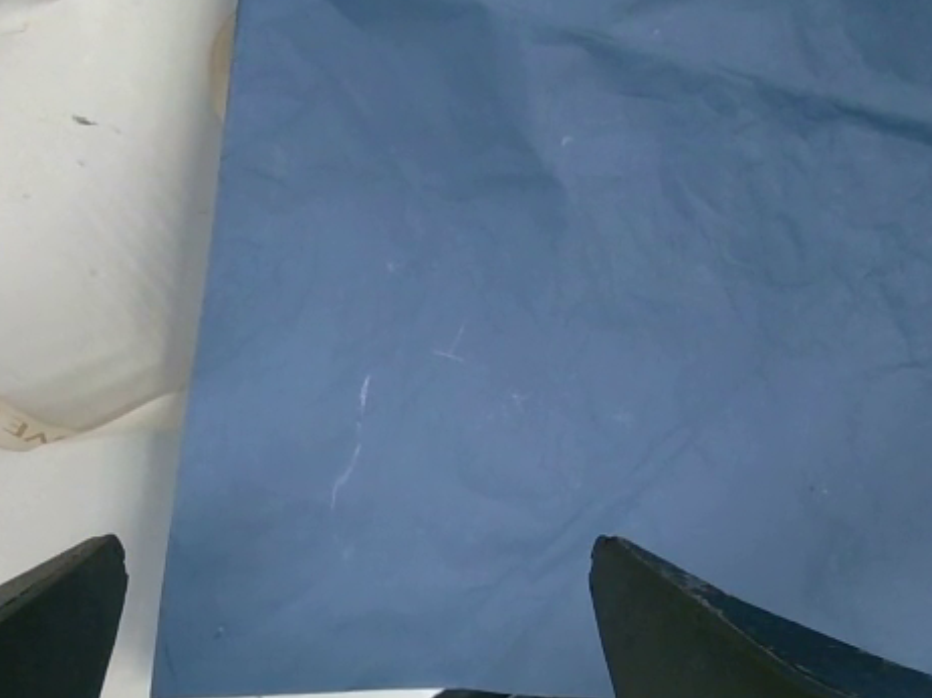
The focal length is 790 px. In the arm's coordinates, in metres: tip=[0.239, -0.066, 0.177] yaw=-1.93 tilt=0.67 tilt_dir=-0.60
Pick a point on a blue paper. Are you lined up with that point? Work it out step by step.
Blue paper: pixel (626, 251)
Spot straight below the gripper: (283, 414)
Error right in the picture ≈ 0.135 m
Error up in the picture ≈ 0.059 m
Picture right, in the arm's axes = (cos(yaw), sin(yaw)) = (cos(-1.93), sin(-1.93)) = (-0.352, -0.936)
Picture up, in the arm's axes = (-sin(yaw), cos(yaw)) = (0.936, -0.352)
Move = error right * picture right + error up * picture up = 0.135 * (-0.352, -0.936) + 0.059 * (0.936, -0.352) = (0.008, -0.147) m
Goal = tip + move = (0.239, -0.066) + (0.008, -0.147) = (0.247, -0.213) m
Distance to move = sqrt(0.008^2 + (-0.147)^2) = 0.147 m
Lined up (within 0.02 m)? 0.147 >= 0.02, so no
